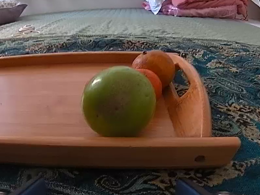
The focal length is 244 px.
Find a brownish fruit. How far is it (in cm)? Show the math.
Pixel: (154, 65)
Opposite edges: (140, 53), (173, 77)
Apparent span = √((173 − 140)² + (77 − 53)²) = 41 px
Real span ≈ 4.5 cm
Depth = focal length × real span ÷ apparent span = 244 × 4.5 ÷ 41 = 26.8 cm
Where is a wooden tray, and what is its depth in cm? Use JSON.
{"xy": [56, 149], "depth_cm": 17.0}
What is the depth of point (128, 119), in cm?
17.3
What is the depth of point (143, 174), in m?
0.174
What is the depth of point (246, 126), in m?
0.218
